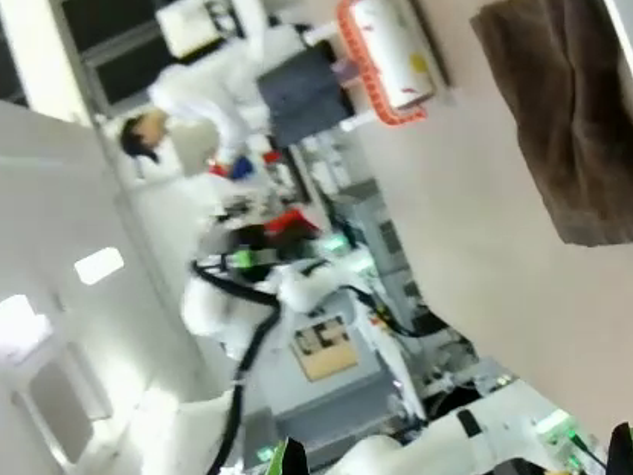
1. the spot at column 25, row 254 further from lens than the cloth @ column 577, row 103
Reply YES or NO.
YES
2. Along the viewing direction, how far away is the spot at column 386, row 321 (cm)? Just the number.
246.0
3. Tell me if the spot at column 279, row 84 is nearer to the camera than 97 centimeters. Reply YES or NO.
YES
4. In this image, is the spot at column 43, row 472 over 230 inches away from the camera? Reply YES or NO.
NO
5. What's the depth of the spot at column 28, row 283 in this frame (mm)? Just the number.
3147
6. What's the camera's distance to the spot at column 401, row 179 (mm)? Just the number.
807
